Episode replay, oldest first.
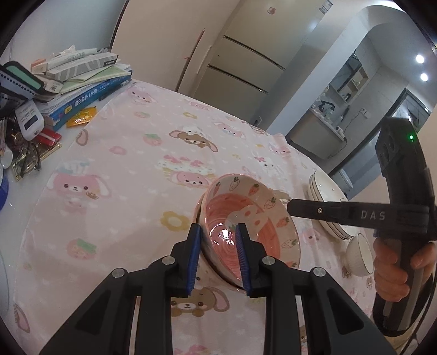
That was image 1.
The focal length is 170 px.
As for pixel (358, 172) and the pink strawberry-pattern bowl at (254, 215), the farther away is pixel (358, 172).
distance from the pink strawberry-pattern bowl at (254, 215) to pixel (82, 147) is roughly 25.5 cm
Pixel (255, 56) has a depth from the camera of 93.3 cm.
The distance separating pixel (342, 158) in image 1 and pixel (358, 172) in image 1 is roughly 162.5 cm.
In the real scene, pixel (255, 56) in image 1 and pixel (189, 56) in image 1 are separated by 54.4 cm, point to point.
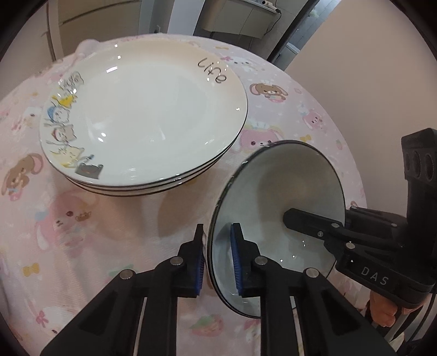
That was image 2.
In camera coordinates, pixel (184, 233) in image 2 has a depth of 13.4 cm.
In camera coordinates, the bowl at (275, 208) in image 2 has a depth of 14.0 cm.
